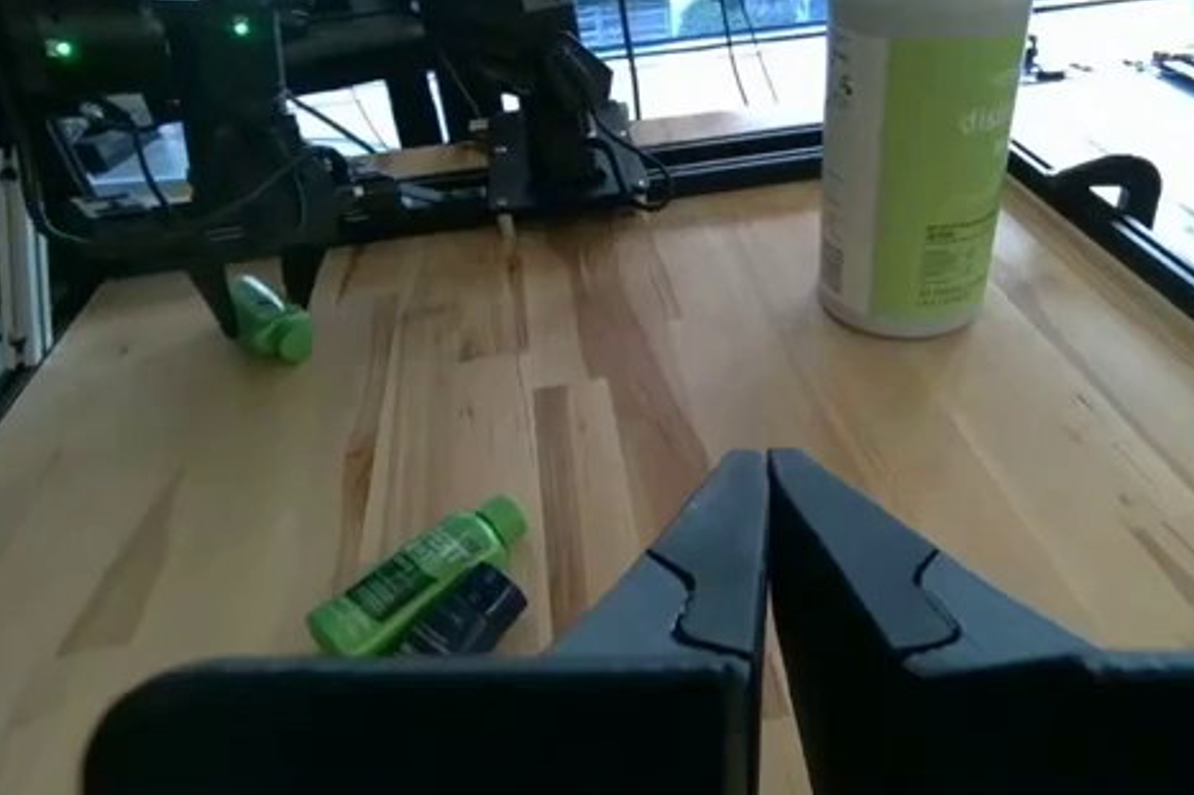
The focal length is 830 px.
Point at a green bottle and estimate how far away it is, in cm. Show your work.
Position in the image: (274, 323)
Edge pixels: (237, 307), (310, 343)
Size in pixels = √((310 − 237)² + (343 − 307)²) = 81 px
True size ≈ 5.1 cm
Distance from the camera = focal length × true size ÷ size in pixels = 830 × 5.1 ÷ 81 = 52.3 cm
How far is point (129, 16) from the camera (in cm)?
41.5
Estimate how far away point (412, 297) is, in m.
0.571
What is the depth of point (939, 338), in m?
0.504
